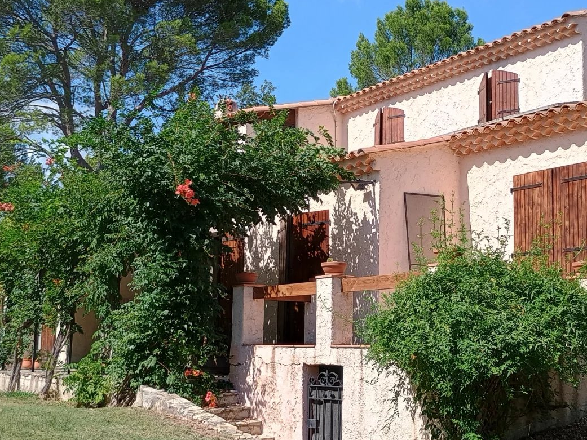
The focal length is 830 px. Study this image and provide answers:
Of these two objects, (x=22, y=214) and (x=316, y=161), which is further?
(x=22, y=214)

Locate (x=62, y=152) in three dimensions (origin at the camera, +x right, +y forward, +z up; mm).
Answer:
(-3728, 13646, 1095)

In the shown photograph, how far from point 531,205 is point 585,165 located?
109 centimetres

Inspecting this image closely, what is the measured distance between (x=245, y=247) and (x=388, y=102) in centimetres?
531

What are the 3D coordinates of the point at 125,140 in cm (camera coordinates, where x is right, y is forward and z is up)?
(-226, 1134, 108)

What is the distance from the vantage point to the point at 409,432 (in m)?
9.26

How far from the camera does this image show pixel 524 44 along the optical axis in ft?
49.3

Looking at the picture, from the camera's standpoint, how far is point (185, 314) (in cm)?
1127

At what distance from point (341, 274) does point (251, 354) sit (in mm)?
1922

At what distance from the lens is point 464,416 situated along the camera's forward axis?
8439 millimetres

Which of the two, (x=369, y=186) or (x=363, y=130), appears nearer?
(x=369, y=186)

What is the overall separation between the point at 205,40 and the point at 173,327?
571 inches

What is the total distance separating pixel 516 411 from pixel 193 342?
4470mm

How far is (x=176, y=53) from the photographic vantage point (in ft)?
75.8

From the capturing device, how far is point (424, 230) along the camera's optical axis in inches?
506

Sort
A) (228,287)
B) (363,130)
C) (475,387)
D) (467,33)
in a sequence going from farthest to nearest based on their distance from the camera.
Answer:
(467,33), (363,130), (228,287), (475,387)

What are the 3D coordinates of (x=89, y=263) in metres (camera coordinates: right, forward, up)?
(-2.89, 11.98, -0.62)

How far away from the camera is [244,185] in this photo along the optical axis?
1172 cm

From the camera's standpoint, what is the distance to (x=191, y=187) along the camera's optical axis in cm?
1109

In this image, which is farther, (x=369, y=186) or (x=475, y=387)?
(x=369, y=186)

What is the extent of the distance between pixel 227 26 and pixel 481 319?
17.5 m

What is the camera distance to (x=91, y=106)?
2349 centimetres

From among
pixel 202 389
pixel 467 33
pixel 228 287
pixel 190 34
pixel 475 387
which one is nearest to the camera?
pixel 475 387
